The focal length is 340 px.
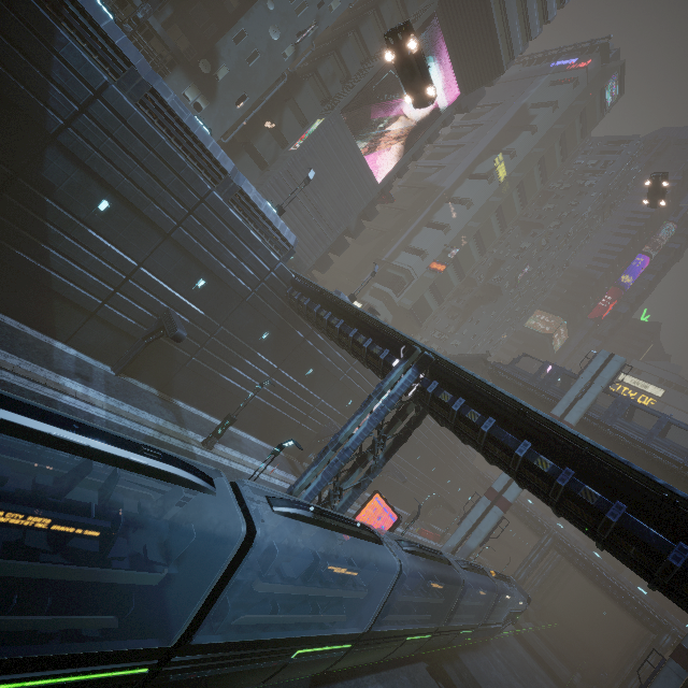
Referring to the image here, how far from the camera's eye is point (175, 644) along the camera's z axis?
7.63 m

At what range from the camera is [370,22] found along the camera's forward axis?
33.8 metres

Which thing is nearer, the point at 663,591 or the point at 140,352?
the point at 663,591

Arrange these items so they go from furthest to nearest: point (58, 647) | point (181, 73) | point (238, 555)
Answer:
point (181, 73)
point (238, 555)
point (58, 647)

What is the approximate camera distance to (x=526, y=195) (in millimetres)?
62375

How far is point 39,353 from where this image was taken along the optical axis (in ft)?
54.5

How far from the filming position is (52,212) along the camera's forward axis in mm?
16469

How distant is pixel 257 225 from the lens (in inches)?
881

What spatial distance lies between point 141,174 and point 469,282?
6850 cm

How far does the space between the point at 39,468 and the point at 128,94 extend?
18.0 m

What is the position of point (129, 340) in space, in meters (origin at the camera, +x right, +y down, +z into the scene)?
(-12.97, -0.23, 20.80)

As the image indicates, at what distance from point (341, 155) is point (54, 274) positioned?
27.2m

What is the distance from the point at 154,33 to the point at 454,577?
137ft

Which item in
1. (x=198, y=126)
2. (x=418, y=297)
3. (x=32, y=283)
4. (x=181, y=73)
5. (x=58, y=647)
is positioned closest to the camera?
(x=58, y=647)

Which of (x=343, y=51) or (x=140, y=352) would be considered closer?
(x=140, y=352)

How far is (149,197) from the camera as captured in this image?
18.4 metres

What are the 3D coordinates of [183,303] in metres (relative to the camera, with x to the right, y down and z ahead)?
(-10.01, -2.51, 21.42)

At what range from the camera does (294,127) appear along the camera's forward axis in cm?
3394

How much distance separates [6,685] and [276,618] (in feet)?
19.0

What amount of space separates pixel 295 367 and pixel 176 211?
1415 cm

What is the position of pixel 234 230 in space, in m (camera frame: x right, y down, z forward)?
(-6.77, -7.03, 21.33)

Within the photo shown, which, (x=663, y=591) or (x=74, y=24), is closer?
(x=663, y=591)

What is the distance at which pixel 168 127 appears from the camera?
17.9m
